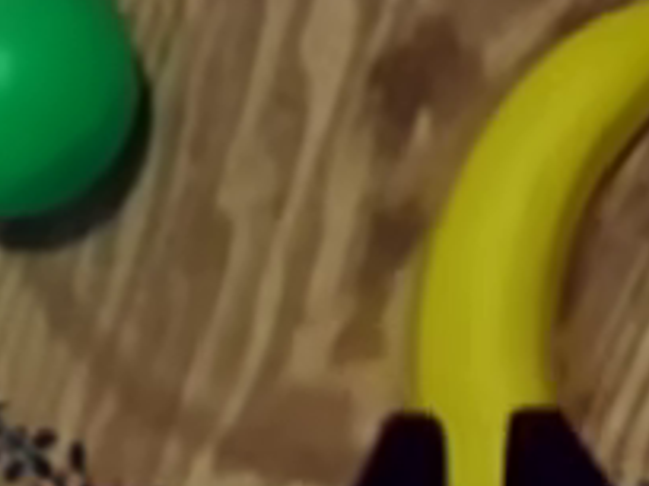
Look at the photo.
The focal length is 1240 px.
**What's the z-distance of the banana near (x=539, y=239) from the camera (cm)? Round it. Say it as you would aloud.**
twenty-nine centimetres

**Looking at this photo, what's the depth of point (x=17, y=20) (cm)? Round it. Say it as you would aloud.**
thirty centimetres

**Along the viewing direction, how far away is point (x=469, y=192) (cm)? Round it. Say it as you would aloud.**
thirty centimetres

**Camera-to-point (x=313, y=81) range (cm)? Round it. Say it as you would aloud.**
thirty-five centimetres

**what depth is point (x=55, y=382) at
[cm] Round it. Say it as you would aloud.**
thirty-four centimetres

